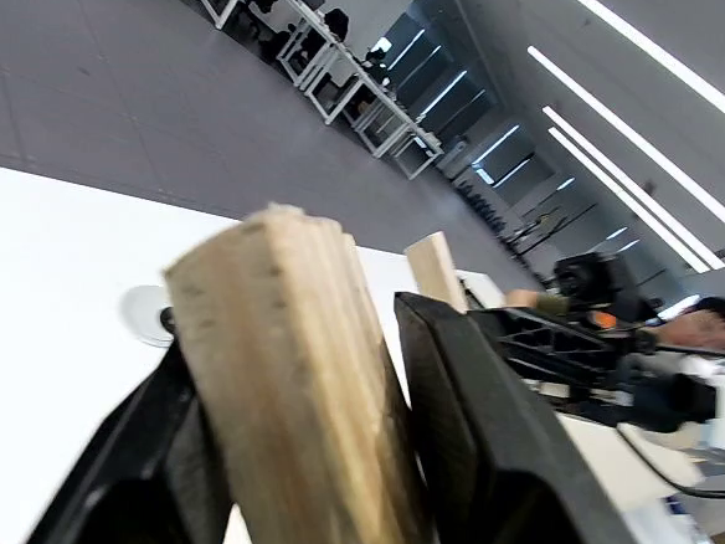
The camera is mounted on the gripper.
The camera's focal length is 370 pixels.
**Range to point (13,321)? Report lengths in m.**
0.262 meters

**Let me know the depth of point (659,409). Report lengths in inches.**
9.2 inches

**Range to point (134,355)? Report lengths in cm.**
31.1 centimeters

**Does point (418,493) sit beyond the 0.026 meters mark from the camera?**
Yes

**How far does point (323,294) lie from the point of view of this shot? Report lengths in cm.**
6.1 centimeters

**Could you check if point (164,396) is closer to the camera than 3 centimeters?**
No

